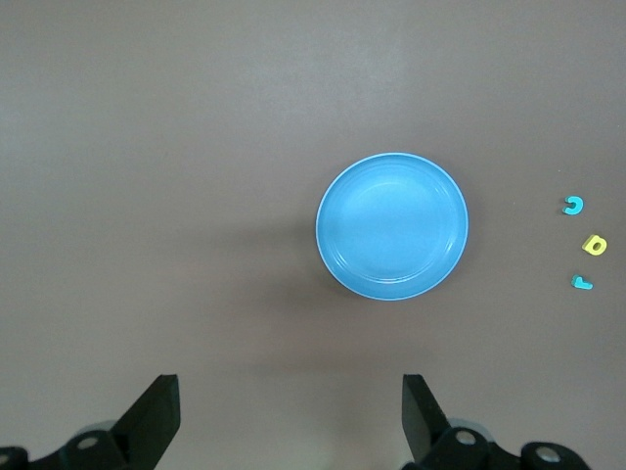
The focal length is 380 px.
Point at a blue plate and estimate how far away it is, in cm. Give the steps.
Pixel: (392, 224)
Endpoints: (316, 226), (468, 226)
Size in the image = 468 - 316 = 152 px
Physical size ≈ 19.6 cm
Distance = focal length · physical size / size in the image = 380 · 19.6 / 152 = 49.0 cm
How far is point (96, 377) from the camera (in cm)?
59.2
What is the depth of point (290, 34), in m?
0.462
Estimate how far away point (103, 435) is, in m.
0.108
